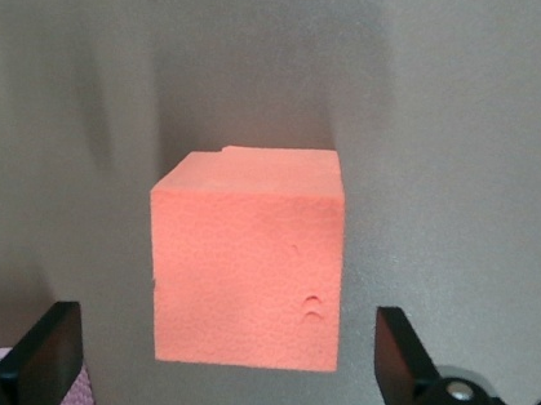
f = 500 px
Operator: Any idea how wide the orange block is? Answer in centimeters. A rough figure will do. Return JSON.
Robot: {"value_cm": 6}
